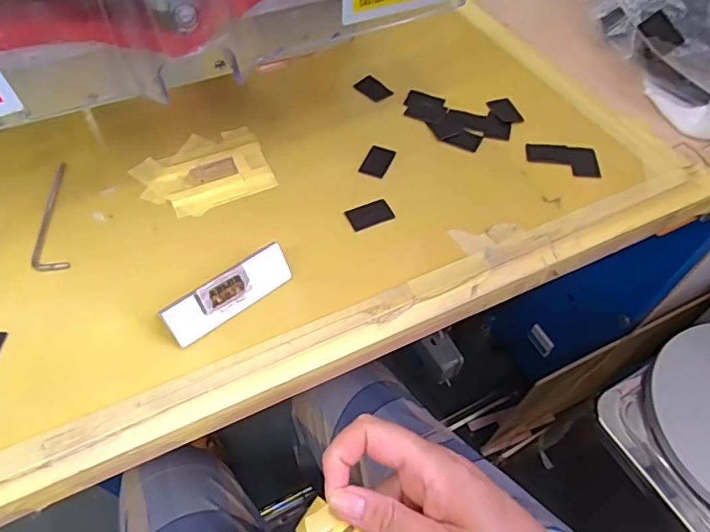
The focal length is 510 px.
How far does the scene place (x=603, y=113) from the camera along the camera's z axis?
484 mm

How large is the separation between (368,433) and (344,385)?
0.868 ft

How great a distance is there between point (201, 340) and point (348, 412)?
0.801ft

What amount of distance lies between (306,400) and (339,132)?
29.3 cm

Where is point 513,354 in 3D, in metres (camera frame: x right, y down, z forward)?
(0.341, 0.190, 1.125)

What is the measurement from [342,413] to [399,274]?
22.3cm

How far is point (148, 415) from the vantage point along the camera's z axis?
31.0 centimetres

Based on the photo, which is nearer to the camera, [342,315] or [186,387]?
[186,387]

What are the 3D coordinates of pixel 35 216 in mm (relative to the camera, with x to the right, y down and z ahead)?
(-253, -39, 397)

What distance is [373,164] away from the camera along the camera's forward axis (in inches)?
17.33

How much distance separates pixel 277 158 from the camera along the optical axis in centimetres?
44.3

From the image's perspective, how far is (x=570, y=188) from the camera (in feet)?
1.401

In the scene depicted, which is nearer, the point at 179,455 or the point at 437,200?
the point at 437,200

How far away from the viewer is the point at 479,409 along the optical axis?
114.1 cm

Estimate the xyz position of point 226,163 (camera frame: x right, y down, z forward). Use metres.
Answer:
(-0.111, -0.089, 0.439)

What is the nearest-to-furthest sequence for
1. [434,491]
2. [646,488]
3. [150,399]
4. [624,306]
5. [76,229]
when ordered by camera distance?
1. [434,491]
2. [150,399]
3. [76,229]
4. [646,488]
5. [624,306]

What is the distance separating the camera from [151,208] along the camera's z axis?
40.8 centimetres

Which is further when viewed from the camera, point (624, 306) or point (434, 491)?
point (624, 306)

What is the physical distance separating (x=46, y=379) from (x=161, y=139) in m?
0.231

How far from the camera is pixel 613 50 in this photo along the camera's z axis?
0.537 meters

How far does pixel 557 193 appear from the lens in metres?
0.423

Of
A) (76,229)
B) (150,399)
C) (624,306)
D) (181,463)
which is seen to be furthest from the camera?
(624,306)

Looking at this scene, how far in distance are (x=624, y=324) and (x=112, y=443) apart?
764 millimetres
